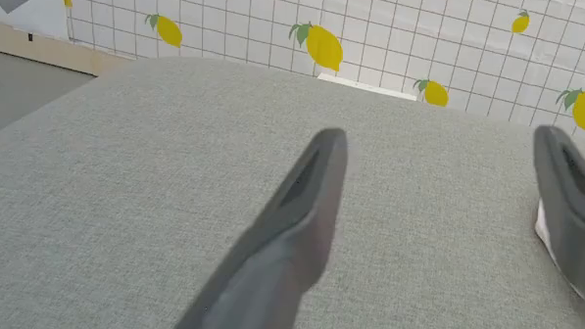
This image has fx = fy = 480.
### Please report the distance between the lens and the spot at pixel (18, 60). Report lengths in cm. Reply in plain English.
The spot at pixel (18, 60) appears at a camera distance of 131.1 cm.

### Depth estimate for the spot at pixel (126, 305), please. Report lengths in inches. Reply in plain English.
Measured from the camera, the spot at pixel (126, 305) is 11.0 in away.

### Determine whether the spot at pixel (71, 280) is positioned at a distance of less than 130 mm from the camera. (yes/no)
No.

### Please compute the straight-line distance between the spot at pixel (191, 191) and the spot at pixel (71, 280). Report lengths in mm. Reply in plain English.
The spot at pixel (191, 191) and the spot at pixel (71, 280) sit about 90 mm from each other.

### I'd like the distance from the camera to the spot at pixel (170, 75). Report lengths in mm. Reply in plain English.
The range from the camera to the spot at pixel (170, 75) is 517 mm.

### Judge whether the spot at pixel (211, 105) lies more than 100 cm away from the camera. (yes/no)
No.

